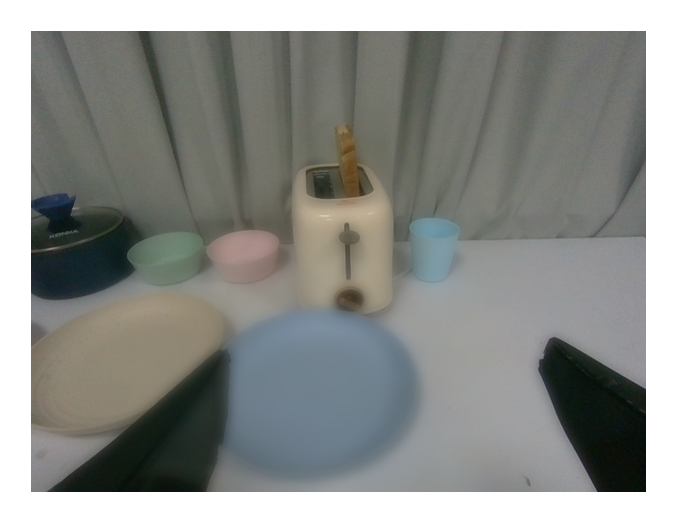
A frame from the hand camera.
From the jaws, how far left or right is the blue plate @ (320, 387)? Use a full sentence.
The left/right gap between the gripper fingers and the blue plate @ (320, 387) measures 0.029 m to the left.

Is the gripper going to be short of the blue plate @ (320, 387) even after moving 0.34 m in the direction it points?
No

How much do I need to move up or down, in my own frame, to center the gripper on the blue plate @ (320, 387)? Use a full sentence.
The vertical component of the blue plate @ (320, 387)'s offset from the gripper axis, in the wrist image, is 0.256 m down.

